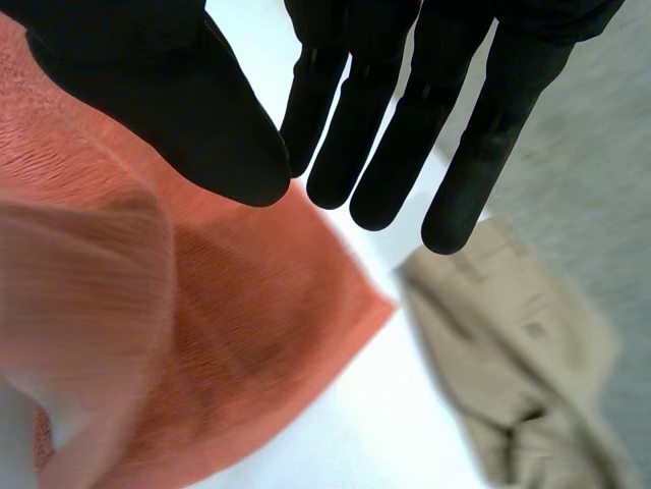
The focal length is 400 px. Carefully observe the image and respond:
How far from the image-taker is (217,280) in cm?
23.7

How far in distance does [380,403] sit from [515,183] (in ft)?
1.689

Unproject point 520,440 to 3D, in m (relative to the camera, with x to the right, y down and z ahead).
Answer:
(0.148, 0.149, 0.297)

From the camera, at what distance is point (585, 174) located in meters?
0.604

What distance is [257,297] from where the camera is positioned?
0.247 meters

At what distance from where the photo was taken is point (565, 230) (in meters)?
0.644

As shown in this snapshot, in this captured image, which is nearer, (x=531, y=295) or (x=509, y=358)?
(x=509, y=358)

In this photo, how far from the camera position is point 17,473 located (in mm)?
141

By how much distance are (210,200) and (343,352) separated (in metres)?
0.135

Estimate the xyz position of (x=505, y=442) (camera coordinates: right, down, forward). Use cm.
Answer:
(14.2, 15.6, 30.8)

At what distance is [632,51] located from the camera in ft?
1.743

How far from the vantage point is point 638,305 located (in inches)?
24.77

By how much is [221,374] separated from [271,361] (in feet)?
0.101

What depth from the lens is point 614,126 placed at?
0.567 metres

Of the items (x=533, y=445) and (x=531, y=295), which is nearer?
(x=533, y=445)

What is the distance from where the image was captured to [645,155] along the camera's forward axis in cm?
56.1

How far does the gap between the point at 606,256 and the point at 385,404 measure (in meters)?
0.544

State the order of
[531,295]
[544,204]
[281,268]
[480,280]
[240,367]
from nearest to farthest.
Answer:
1. [240,367]
2. [281,268]
3. [480,280]
4. [531,295]
5. [544,204]

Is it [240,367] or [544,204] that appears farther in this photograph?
[544,204]

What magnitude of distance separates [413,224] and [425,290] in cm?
13.4

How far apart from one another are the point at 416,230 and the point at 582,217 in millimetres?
347

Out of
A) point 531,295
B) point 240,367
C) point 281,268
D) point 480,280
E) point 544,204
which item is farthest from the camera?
point 544,204

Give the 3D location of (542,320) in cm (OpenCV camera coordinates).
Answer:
(22.3, 8.0, 40.3)
